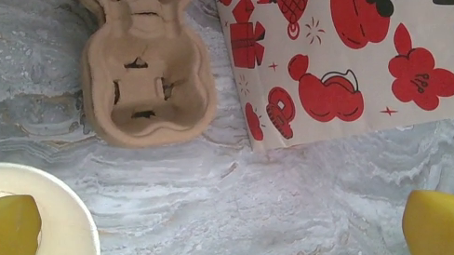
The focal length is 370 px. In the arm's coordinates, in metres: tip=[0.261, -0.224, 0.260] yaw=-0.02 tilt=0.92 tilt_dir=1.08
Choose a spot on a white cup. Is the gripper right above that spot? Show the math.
White cup: at (71, 226)
Where the gripper would land: (64, 207)
Offset right in the image ≈ -0.016 m
Offset up in the image ≈ -0.008 m
Image right, in the arm's axes = (cos(yaw), sin(yaw)) = (cos(-0.02), sin(-0.02)) = (1.000, -0.020)
Image up, in the arm's axes = (-sin(yaw), cos(yaw)) = (0.020, 1.000)
Move = offset right · image right + offset up · image up = -0.016 · (1.000, -0.020) + (-0.008) · (0.020, 1.000) = (-0.016, -0.008) m
Goal = tip + move = (0.261, -0.224) + (-0.016, -0.008) = (0.245, -0.232) m
Length of the move = √((-0.016)² + (-0.008)²) = 0.018 m
Lined up (within 0.02 m)? 0.018 < 0.02, so yes
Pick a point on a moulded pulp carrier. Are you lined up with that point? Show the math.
Moulded pulp carrier: at (140, 31)
Where the gripper would land: (64, 207)
Offset right in the image ≈ 0.031 m
Offset up in the image ≈ 0.138 m
Image right, in the arm's axes = (cos(yaw), sin(yaw)) = (cos(-0.02), sin(-0.02)) = (1.000, -0.020)
Image up, in the arm's axes = (-sin(yaw), cos(yaw)) = (0.020, 1.000)
Move = offset right · image right + offset up · image up = 0.031 · (1.000, -0.020) + 0.138 · (0.020, 1.000) = (0.034, 0.137) m
Goal = tip + move = (0.261, -0.224) + (0.034, 0.137) = (0.295, -0.087) m
Length of the move = √(0.034² + 0.137²) = 0.141 m
Lined up (within 0.02 m)? 0.141 ≥ 0.02, so no
